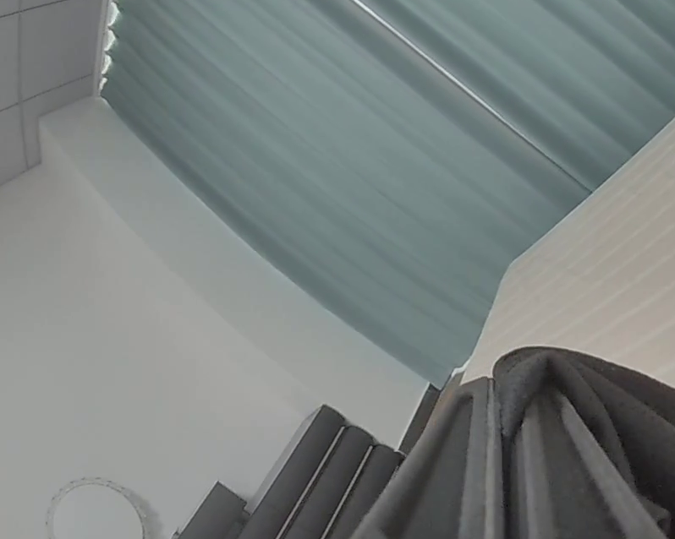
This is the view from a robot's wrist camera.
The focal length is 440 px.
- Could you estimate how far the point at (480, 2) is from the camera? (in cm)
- Maybe 122.0 cm.
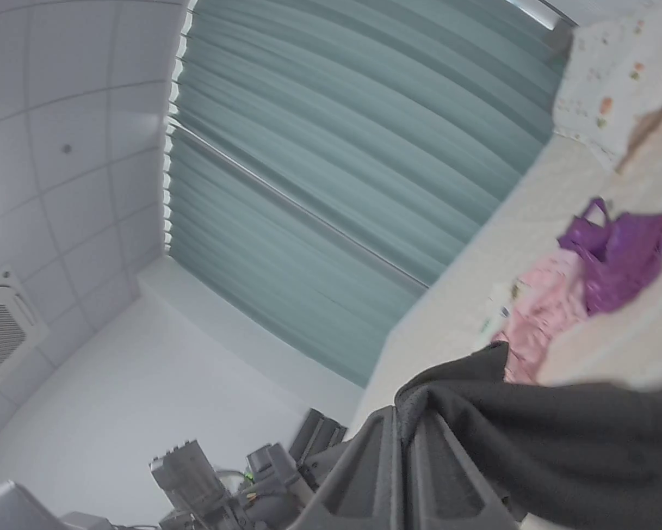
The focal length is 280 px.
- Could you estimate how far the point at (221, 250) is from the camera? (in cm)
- Maybe 273.5 cm.
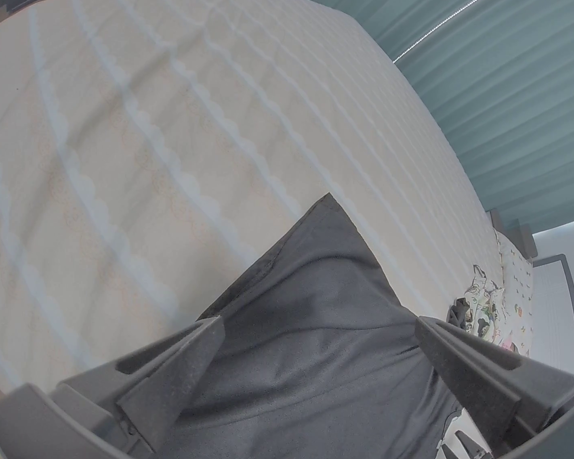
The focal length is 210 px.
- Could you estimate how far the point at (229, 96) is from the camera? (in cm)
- Maybe 22.8 cm.
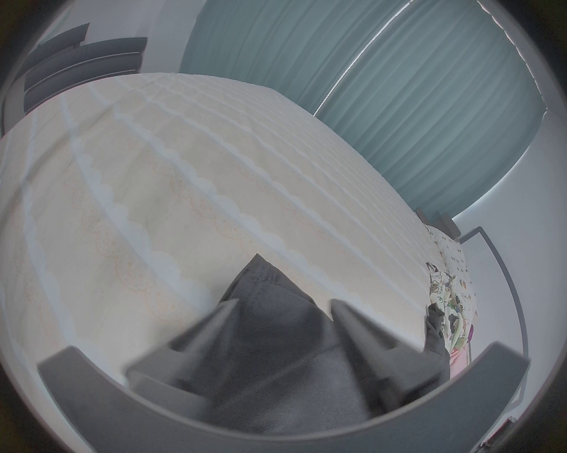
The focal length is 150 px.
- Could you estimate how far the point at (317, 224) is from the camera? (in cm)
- Maybe 19.4 cm.
